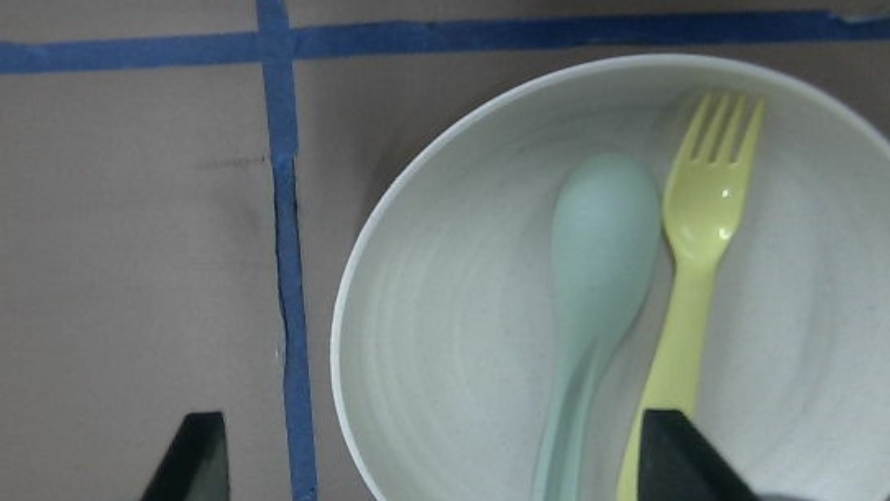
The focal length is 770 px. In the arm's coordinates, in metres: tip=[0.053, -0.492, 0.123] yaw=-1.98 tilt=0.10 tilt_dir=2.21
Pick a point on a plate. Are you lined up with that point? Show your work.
Plate: at (442, 327)
Going straight down, the gripper lands at: (433, 265)
Error right in the picture: about 0.003 m
Error up in the picture: about -0.025 m
Picture right, in the arm's axes = (cos(yaw), sin(yaw)) = (cos(-1.98), sin(-1.98)) = (-0.398, -0.917)
Picture up, in the arm's axes = (-sin(yaw), cos(yaw)) = (0.917, -0.398)
Move = error right * picture right + error up * picture up = 0.003 * (-0.398, -0.917) + (-0.025) * (0.917, -0.398) = (-0.024, 0.007) m
Goal = tip + move = (0.053, -0.492) + (-0.024, 0.007) = (0.029, -0.485) m
Distance to move = sqrt((-0.024)^2 + 0.007^2) = 0.025 m
Lined up (within 0.02 m)? 0.025 >= 0.02, so no
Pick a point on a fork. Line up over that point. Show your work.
Fork: at (705, 191)
Going straight down, the gripper lands at: (433, 265)
Error right in the picture: about 0.087 m
Error up in the picture: about 0.029 m
Picture right, in the arm's axes = (cos(yaw), sin(yaw)) = (cos(-1.98), sin(-1.98)) = (-0.398, -0.917)
Picture up, in the arm's axes = (-sin(yaw), cos(yaw)) = (0.917, -0.398)
Move = error right * picture right + error up * picture up = 0.087 * (-0.398, -0.917) + 0.029 * (0.917, -0.398) = (-0.008, -0.091) m
Goal = tip + move = (0.053, -0.492) + (-0.008, -0.091) = (0.045, -0.583) m
Distance to move = sqrt((-0.008)^2 + (-0.091)^2) = 0.091 m
Already lined up (within 0.02 m)? 0.091 >= 0.02, so no
